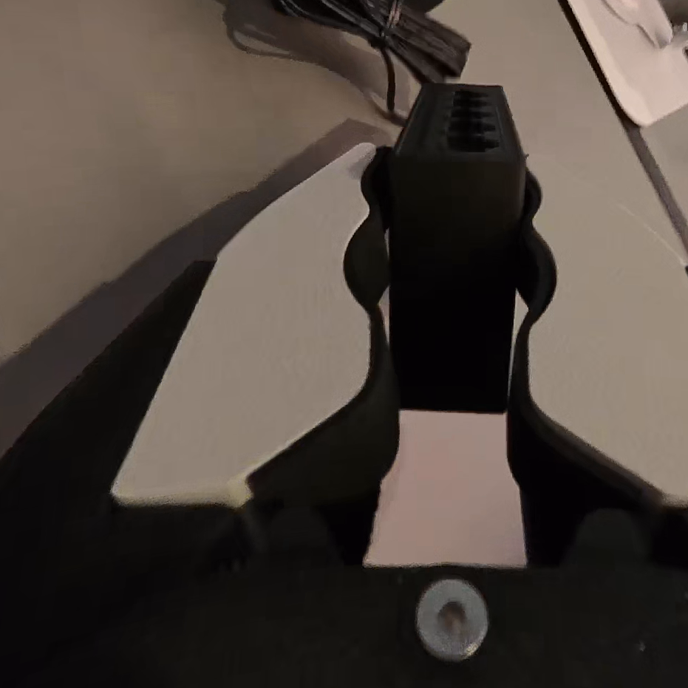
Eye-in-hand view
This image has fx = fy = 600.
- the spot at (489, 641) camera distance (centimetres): 5.3
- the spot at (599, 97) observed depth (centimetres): 31.6
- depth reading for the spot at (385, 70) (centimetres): 21.7
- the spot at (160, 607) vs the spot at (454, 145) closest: spot at (160, 607)
